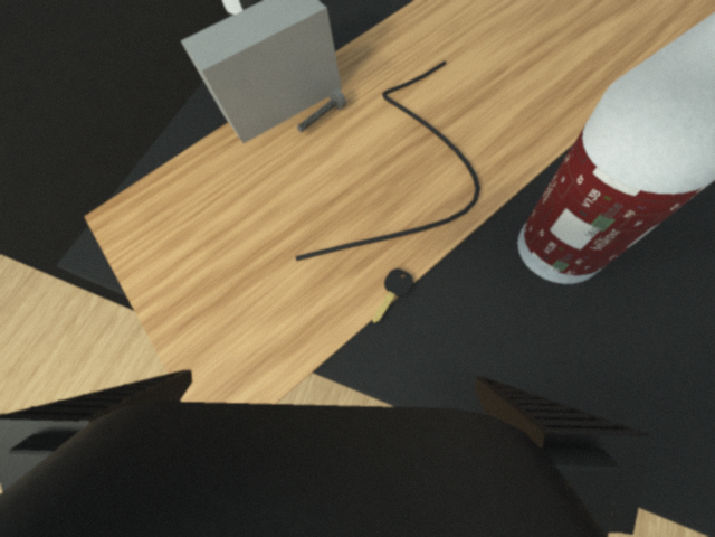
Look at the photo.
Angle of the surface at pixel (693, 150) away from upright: 26 degrees
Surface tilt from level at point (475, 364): 0 degrees
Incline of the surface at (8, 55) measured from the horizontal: 90 degrees
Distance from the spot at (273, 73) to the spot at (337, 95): 64mm
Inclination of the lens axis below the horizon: 64 degrees
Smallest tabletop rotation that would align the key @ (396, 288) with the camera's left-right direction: 57 degrees
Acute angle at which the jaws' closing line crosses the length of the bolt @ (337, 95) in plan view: 45 degrees
